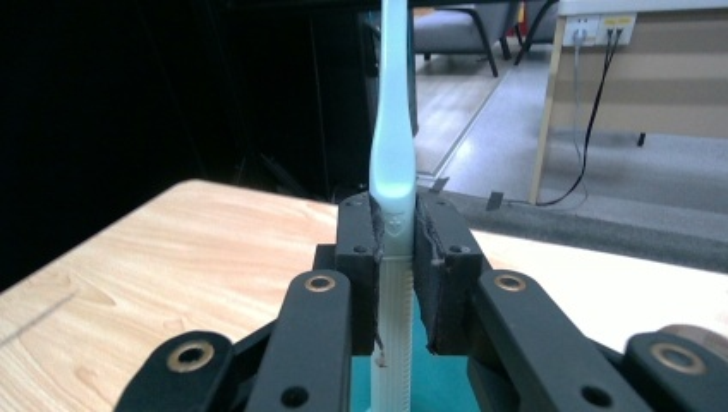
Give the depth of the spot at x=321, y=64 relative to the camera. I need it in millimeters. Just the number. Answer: 1186
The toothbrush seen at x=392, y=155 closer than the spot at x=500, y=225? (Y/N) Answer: Y
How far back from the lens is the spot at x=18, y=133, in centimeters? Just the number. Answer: 81.6
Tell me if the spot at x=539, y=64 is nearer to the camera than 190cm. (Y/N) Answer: N
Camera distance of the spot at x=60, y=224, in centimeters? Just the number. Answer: 92.0
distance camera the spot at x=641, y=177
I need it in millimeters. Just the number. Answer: 1505
